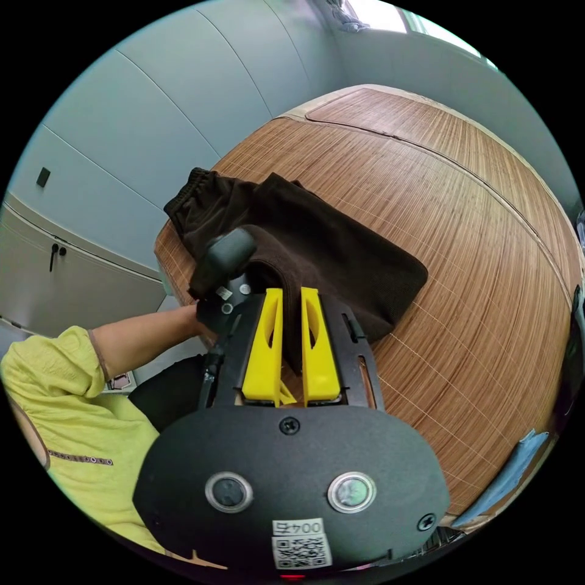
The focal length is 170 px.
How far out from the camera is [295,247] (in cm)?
37.0

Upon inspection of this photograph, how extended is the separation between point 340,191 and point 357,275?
10.46 inches

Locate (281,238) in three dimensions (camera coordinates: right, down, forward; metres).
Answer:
(-0.023, -0.133, 0.382)

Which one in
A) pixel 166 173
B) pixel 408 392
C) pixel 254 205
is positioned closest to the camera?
pixel 408 392

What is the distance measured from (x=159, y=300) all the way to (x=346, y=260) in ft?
6.411

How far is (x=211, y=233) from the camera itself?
469mm

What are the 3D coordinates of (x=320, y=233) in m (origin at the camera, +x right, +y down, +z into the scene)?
(0.061, -0.132, 0.343)

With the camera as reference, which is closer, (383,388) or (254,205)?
(383,388)

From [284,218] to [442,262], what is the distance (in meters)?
0.381

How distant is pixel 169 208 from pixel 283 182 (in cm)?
45.0

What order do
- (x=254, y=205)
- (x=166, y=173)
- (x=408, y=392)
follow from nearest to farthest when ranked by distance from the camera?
1. (x=408, y=392)
2. (x=254, y=205)
3. (x=166, y=173)

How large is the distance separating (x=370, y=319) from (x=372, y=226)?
0.741 ft

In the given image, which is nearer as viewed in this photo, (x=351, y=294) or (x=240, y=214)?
(x=351, y=294)

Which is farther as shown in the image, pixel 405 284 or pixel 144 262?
pixel 144 262

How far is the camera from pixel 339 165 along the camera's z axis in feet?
1.397

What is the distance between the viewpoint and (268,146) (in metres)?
0.540

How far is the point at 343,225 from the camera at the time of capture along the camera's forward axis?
0.323 metres

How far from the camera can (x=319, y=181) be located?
0.434m

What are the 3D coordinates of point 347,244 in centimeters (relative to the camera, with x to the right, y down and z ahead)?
(11.0, -10.3, 31.9)

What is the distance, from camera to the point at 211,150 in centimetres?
102.6

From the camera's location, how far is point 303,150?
489mm

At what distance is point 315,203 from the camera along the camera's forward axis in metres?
0.344

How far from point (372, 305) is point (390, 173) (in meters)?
0.406
